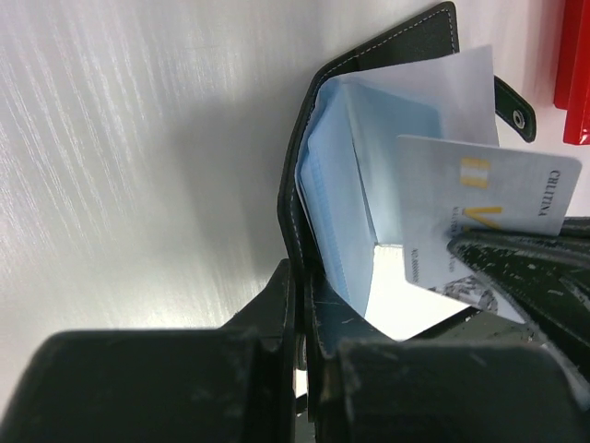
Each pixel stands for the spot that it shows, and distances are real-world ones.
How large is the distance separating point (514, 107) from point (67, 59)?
0.615ft

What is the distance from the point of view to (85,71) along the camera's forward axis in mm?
111

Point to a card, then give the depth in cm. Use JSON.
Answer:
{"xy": [498, 189], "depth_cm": 11.8}

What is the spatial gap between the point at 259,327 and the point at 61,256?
9.3 cm

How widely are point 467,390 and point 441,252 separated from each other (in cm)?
12.6

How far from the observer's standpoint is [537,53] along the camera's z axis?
0.212 m

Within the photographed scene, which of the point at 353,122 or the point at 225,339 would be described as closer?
the point at 225,339

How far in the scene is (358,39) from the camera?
0.152 m

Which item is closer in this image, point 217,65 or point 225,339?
point 225,339

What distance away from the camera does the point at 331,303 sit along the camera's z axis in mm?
96

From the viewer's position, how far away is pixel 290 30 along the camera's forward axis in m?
0.137

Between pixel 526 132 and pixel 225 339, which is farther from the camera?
pixel 526 132

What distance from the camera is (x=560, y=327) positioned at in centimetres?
12.6

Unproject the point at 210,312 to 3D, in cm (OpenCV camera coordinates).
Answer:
(-4.3, 4.3, 17.2)

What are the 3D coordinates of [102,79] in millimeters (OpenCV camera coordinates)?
(-63, -46, 114)

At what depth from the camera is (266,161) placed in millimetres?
154

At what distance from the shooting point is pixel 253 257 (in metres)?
0.172

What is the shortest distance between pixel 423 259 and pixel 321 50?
98 mm
